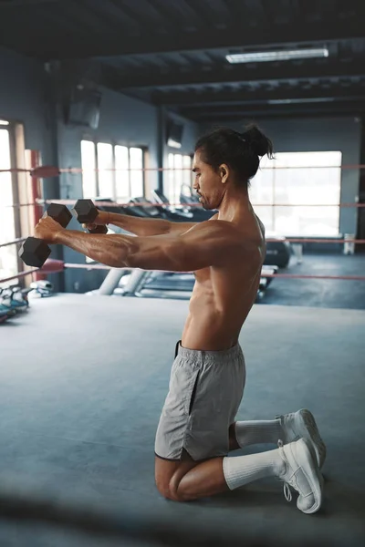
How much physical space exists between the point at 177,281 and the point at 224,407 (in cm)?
431

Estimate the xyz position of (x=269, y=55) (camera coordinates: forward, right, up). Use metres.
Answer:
(5.02, 0.79, 1.99)

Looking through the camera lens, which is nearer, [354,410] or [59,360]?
[354,410]

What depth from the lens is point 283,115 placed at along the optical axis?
9531 mm

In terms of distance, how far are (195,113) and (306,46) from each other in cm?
427

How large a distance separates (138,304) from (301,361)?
147 centimetres

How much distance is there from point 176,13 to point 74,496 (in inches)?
141

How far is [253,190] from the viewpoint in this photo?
11031 mm

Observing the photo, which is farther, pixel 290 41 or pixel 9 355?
pixel 290 41

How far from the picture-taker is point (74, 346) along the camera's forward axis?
287 cm

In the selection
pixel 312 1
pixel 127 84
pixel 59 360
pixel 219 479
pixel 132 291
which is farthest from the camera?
pixel 127 84

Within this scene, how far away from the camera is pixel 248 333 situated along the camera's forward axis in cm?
309

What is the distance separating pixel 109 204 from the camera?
4062 millimetres

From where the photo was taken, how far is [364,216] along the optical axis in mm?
9703

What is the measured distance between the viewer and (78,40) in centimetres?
434

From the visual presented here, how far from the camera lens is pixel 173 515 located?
1441mm

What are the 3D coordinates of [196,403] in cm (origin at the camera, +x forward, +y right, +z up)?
(147, 4, -35)

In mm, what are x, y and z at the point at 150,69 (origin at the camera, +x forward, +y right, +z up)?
(6254, -368, 2316)

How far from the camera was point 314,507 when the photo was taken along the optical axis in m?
1.42

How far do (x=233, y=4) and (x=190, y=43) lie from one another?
0.51 meters

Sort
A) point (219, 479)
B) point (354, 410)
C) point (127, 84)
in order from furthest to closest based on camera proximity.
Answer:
1. point (127, 84)
2. point (354, 410)
3. point (219, 479)

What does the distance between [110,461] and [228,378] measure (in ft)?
1.65

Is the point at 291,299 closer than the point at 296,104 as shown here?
Yes
